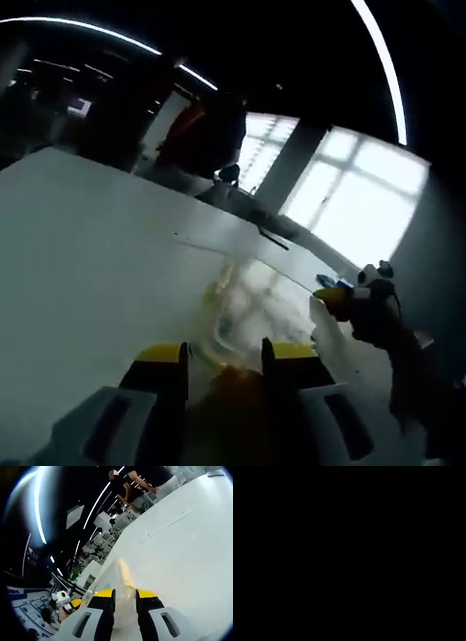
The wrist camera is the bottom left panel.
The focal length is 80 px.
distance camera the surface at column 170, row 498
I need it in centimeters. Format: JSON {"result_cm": 42.4}
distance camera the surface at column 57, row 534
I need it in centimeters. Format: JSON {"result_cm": 276.3}
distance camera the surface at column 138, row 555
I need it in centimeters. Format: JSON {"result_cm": 33.4}
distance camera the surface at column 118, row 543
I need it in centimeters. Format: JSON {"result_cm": 79.1}
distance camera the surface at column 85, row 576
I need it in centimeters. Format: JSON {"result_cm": 195.5}
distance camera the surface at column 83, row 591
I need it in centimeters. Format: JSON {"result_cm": 126.9}
